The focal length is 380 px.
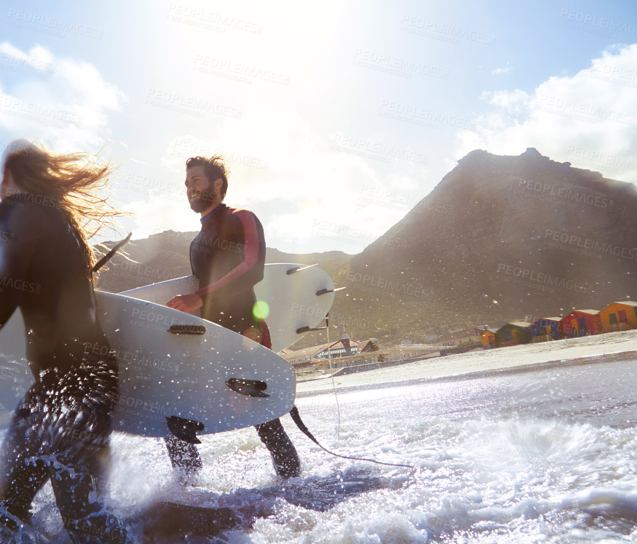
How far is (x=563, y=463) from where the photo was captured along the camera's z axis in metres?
2.23

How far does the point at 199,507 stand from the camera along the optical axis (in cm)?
204

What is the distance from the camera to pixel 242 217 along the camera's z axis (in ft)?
9.13

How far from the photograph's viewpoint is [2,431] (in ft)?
5.02

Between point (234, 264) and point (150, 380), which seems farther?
point (234, 264)

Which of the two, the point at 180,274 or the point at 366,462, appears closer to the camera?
the point at 366,462

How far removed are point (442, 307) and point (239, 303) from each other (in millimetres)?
64722

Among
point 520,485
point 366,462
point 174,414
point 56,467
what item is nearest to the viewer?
point 56,467

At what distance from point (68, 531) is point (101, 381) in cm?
59

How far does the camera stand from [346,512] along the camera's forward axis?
1.80 meters

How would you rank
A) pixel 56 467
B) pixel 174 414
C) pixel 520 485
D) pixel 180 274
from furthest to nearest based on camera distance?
1. pixel 180 274
2. pixel 174 414
3. pixel 520 485
4. pixel 56 467

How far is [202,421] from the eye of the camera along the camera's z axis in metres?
2.39

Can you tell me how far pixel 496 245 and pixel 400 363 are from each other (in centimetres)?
5549

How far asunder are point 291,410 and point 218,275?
1096 millimetres

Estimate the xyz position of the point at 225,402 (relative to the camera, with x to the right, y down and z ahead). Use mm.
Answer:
(-581, 813, 2387)

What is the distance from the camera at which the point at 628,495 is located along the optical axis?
1.65m

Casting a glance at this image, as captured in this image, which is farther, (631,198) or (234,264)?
(631,198)

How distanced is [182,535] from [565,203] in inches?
3699

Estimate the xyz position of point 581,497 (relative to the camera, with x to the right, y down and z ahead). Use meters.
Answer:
(1.18, 1.01, 1.71)

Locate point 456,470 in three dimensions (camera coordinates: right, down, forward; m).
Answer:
(0.84, 1.20, 2.32)

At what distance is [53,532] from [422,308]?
64997 mm

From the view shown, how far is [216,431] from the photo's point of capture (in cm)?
249

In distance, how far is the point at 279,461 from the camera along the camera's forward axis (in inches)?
103
